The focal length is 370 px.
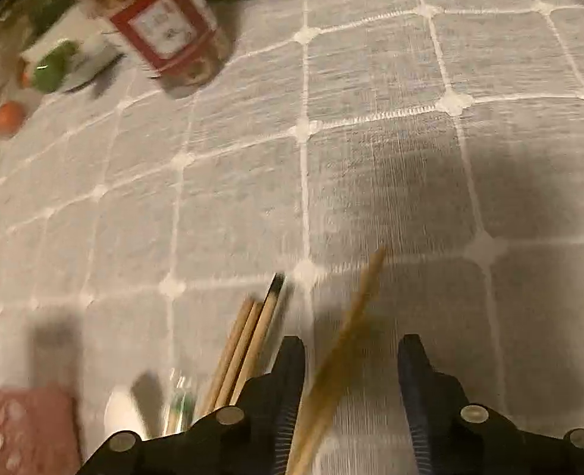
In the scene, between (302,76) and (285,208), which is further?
(302,76)

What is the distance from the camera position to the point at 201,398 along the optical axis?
151mm

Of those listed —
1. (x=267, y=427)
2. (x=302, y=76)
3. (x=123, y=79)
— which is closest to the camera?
(x=267, y=427)

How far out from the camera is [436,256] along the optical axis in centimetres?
13.2

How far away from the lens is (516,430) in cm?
6.0

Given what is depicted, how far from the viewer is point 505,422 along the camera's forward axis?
0.207 ft

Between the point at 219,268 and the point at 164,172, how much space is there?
0.241 ft

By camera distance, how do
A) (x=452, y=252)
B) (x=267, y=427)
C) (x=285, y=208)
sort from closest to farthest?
(x=267, y=427), (x=452, y=252), (x=285, y=208)

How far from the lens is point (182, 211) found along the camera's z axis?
0.19m

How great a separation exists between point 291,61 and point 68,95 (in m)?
0.25

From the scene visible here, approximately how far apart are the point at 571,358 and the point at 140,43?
0.821 feet

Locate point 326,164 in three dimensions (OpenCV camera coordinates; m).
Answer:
(0.015, -0.033, 0.162)

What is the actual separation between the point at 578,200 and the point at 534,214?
0.87 inches

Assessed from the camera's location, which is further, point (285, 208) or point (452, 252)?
point (285, 208)

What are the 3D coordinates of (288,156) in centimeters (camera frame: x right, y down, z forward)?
(-0.2, -3.8, 17.1)

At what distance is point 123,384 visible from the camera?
17.0 cm

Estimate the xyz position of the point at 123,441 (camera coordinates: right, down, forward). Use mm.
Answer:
(-41, 45, 69)

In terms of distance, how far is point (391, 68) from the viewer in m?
0.17

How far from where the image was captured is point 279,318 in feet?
0.49

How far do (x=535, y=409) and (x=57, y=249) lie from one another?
0.947 ft

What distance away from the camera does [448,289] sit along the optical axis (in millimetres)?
126

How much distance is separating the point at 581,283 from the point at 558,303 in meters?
0.01

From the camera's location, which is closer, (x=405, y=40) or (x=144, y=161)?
(x=405, y=40)
